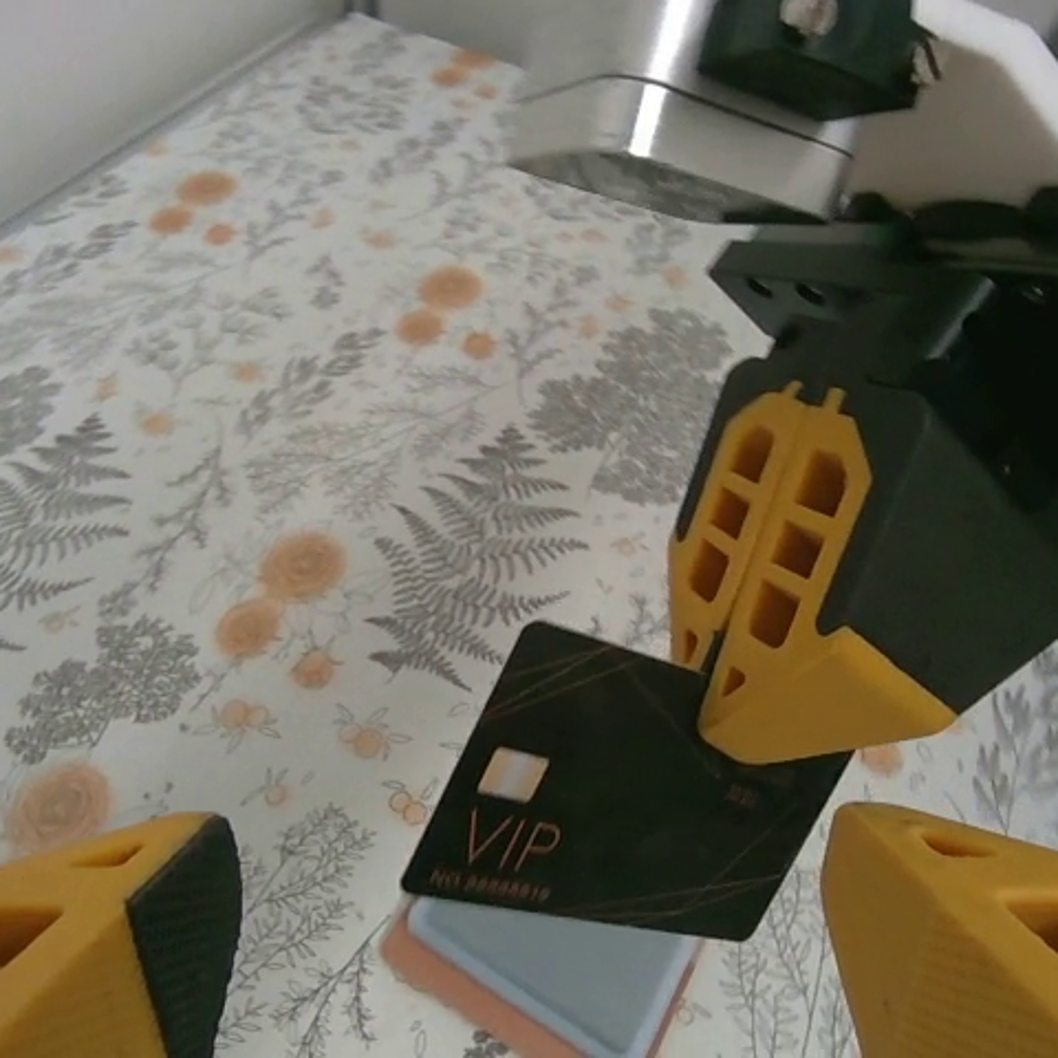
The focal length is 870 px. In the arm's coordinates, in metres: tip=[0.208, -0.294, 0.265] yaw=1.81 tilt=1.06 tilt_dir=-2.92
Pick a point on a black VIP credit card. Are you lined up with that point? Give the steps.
Black VIP credit card: pixel (622, 794)
Going straight down, the gripper lands at: (521, 1051)
Error right in the image ≈ 0.018 m
Error up in the image ≈ 0.027 m
Image right, in the arm's axes = (cos(yaw), sin(yaw)) = (cos(1.81), sin(1.81)) = (-0.237, 0.972)
Image up, in the arm's axes = (-sin(yaw), cos(yaw)) = (-0.972, -0.237)
Move = error right × image right + error up × image up = 0.018 × (-0.237, 0.972) + 0.027 × (-0.972, -0.237) = (-0.031, 0.011) m
Goal = tip + move = (0.208, -0.294) + (-0.031, 0.011) = (0.177, -0.283) m
Distance to move = √((-0.031)² + 0.011²) = 0.033 m
Lined up (within 0.02 m)? 0.033 ≥ 0.02, so no
